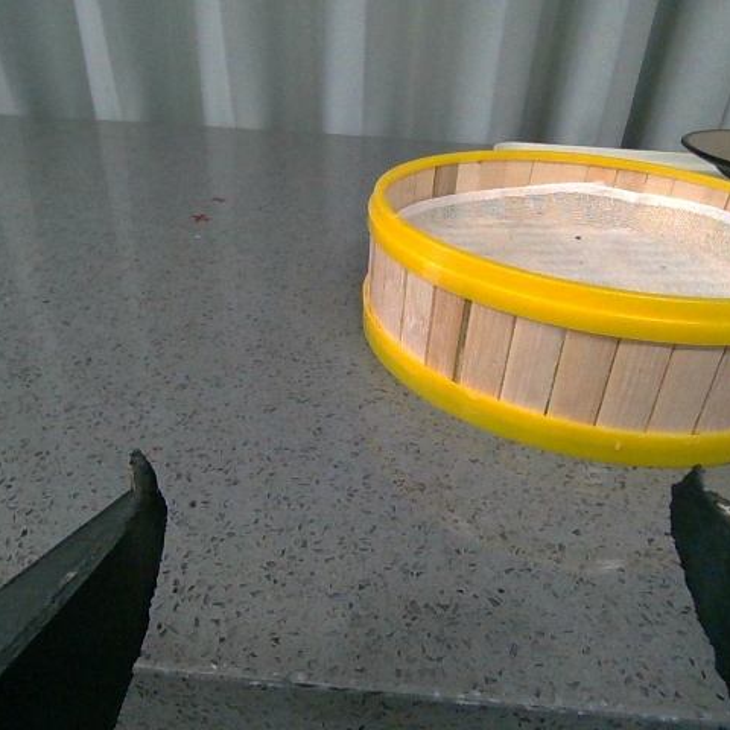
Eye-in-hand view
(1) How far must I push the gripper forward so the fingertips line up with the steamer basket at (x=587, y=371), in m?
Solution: 0.107 metres
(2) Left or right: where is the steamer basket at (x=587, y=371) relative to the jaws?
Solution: Right
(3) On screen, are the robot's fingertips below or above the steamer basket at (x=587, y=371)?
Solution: Below
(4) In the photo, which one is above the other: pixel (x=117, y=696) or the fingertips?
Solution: The fingertips
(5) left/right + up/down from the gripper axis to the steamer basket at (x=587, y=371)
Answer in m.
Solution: Right by 0.072 metres and down by 0.036 metres
